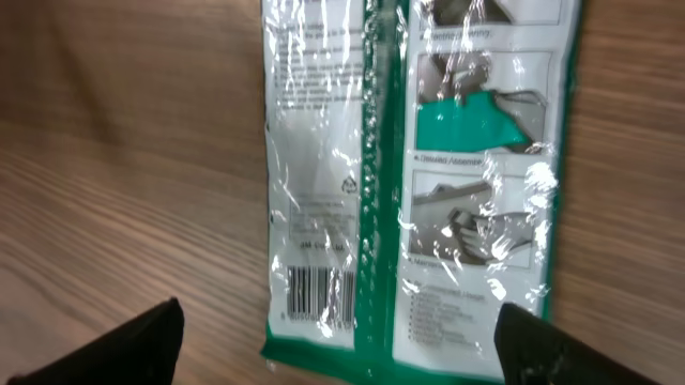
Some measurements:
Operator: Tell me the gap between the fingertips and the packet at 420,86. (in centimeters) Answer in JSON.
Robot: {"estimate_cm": 10.7}
